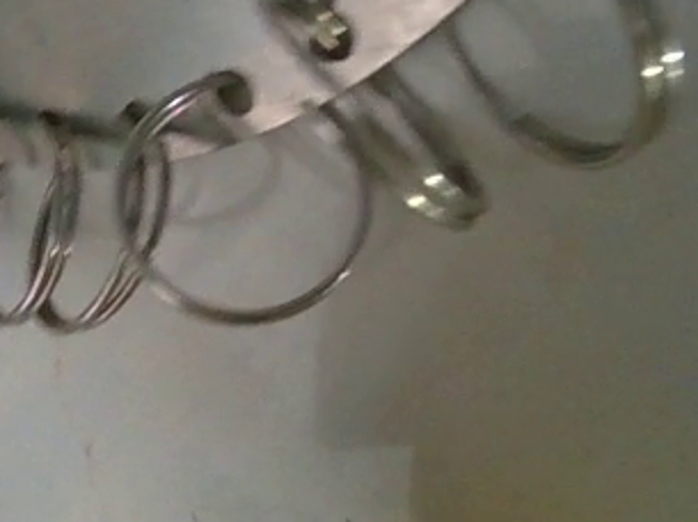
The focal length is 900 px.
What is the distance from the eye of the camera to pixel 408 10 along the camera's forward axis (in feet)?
0.250

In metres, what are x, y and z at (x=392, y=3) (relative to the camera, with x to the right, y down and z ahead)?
(0.004, -0.022, 0.077)

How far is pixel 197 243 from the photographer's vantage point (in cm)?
9.6

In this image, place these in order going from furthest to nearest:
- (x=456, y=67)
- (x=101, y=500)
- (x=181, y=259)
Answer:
(x=101, y=500) > (x=181, y=259) > (x=456, y=67)

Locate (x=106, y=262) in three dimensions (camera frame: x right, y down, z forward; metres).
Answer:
(-0.028, 0.000, 0.103)

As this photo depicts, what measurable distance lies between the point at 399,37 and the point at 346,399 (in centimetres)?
3.9

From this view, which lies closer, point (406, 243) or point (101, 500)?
point (406, 243)

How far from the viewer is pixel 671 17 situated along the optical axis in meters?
0.069

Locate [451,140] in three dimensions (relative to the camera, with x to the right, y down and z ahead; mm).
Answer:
(9, -11, 80)

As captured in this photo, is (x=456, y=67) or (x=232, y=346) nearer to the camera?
(x=456, y=67)

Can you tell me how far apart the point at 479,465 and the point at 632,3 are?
48 mm

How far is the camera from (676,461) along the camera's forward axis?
0.084m

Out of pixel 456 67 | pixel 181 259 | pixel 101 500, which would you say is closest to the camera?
pixel 456 67

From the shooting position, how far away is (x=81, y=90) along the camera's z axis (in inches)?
3.72

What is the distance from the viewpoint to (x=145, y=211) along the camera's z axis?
0.316 ft

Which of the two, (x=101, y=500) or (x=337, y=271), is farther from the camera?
(x=101, y=500)

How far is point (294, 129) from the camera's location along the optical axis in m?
0.086

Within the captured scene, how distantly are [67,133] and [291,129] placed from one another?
0.026m

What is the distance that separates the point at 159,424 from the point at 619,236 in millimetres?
61

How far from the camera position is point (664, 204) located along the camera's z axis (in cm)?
7.5

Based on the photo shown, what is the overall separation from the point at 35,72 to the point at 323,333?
4.2 cm

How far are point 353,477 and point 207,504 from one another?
23 millimetres

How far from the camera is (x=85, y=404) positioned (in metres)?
0.115
